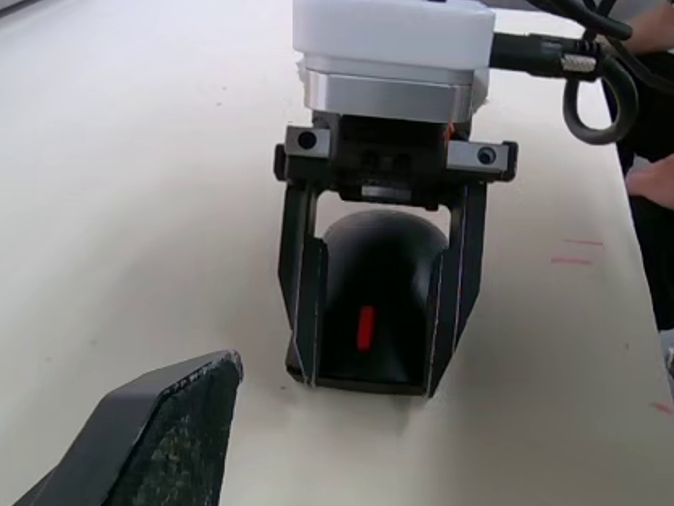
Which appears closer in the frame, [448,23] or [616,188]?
[448,23]

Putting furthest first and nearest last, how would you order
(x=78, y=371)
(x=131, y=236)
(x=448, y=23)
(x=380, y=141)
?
1. (x=131, y=236)
2. (x=78, y=371)
3. (x=380, y=141)
4. (x=448, y=23)

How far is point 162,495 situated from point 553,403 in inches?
7.30

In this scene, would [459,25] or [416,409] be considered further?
[416,409]

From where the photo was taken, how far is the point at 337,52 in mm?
163

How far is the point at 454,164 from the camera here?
7.99 inches

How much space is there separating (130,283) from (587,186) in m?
0.260

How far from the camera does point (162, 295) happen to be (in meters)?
0.290

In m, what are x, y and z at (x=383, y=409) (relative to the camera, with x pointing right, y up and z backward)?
(0.017, -0.057, -0.226)

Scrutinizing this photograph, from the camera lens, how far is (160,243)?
328 millimetres

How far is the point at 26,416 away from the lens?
23.3 cm

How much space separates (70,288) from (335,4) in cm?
19.9

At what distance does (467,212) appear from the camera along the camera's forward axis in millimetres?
214

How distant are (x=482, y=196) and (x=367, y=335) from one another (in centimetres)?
6.5

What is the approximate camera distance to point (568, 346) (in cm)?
25.2

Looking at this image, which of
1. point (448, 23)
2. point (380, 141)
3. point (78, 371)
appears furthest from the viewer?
point (78, 371)

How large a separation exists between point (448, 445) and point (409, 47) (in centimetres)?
12.9

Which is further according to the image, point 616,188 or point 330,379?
point 616,188

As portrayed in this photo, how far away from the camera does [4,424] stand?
9.09 inches

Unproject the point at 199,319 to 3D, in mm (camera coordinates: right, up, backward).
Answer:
(-57, -28, -273)

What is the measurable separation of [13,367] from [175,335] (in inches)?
2.41

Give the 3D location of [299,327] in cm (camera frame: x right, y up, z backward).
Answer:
(-1.3, -2.6, -22.3)

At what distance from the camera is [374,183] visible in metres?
0.217
